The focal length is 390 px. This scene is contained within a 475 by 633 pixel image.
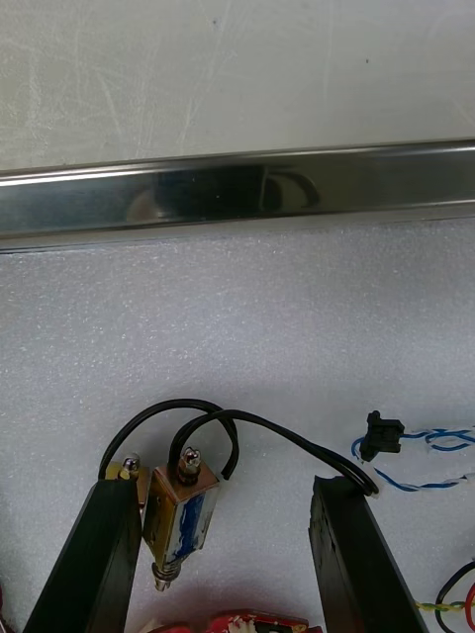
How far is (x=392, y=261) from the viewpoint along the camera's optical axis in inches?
4.16

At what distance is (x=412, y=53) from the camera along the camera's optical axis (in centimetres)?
9.3

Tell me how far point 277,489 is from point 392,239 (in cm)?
8.8

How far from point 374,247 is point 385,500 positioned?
0.296 feet

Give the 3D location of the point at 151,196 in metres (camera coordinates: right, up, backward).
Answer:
(-0.014, 0.021, -0.073)

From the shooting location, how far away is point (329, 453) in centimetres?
12.0

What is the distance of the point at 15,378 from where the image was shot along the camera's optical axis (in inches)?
4.37

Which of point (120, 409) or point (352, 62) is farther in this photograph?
point (120, 409)

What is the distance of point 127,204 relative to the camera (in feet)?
0.241

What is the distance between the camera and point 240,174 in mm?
73

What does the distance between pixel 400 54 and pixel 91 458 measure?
14.1 cm

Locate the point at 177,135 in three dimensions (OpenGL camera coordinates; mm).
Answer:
(-13, 43, -97)

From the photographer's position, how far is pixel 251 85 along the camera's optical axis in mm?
94

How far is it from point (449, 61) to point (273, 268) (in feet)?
0.217

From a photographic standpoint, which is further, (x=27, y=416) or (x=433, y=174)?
(x=27, y=416)

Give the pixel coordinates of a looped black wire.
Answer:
(227, 426)

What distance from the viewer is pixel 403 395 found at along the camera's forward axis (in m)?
0.120

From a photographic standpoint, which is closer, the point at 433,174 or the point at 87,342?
the point at 433,174
